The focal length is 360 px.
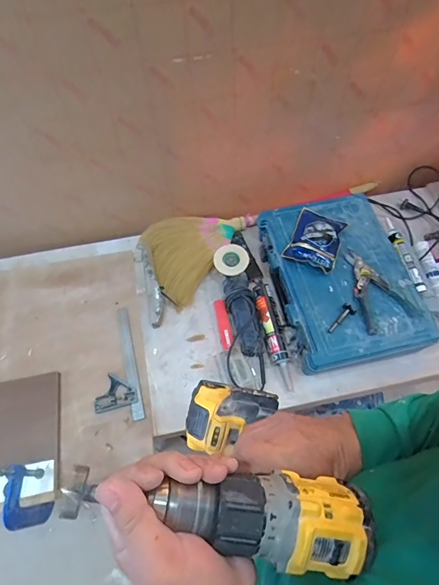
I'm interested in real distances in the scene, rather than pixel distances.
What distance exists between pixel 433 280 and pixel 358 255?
249mm

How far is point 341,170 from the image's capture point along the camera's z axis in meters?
1.196

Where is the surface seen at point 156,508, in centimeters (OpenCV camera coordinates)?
(-4.6, 15.8, 26.2)

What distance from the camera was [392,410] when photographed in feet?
1.263

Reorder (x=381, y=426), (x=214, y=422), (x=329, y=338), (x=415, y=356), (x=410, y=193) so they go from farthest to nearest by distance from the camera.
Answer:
(x=410, y=193) > (x=415, y=356) > (x=329, y=338) > (x=214, y=422) > (x=381, y=426)

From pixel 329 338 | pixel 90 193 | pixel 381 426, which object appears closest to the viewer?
pixel 381 426

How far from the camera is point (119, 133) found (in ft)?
2.973

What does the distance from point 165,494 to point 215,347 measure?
0.701 meters

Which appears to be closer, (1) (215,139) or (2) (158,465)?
(2) (158,465)

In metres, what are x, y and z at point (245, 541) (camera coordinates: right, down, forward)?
(0.019, 0.179, 0.259)

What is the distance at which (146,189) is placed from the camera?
1.074 meters

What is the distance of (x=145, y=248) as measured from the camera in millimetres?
1111

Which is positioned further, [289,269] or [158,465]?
[289,269]

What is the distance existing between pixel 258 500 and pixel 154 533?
78mm

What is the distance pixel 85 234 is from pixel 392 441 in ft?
3.537

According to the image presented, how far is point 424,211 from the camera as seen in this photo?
1219mm

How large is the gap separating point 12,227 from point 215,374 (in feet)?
2.547

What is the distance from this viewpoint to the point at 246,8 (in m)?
0.807

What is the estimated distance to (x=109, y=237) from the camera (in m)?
1.198

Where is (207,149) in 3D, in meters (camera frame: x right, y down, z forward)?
(-0.035, -0.404, 1.017)

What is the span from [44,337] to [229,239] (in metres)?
0.600

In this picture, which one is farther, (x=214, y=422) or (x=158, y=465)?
(x=214, y=422)

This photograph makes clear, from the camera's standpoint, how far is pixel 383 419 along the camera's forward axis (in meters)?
0.379
